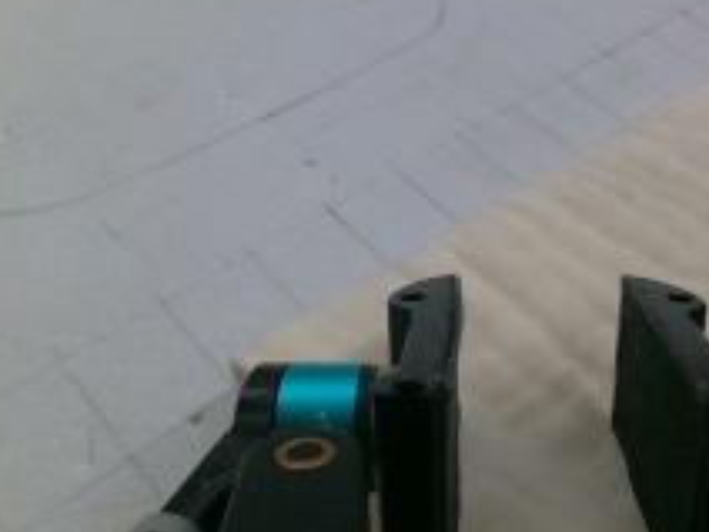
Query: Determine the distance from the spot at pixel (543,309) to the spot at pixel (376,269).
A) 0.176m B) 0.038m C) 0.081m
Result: B
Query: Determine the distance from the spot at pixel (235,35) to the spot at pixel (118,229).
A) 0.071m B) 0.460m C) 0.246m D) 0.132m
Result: A
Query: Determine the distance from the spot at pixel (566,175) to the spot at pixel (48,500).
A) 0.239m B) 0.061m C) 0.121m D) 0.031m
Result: C
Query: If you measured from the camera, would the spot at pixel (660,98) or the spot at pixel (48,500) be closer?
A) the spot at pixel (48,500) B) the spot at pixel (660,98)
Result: A
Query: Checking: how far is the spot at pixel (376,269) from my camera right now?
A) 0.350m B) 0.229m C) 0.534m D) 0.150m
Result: D
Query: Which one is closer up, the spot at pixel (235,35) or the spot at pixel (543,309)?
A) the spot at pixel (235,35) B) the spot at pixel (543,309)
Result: B
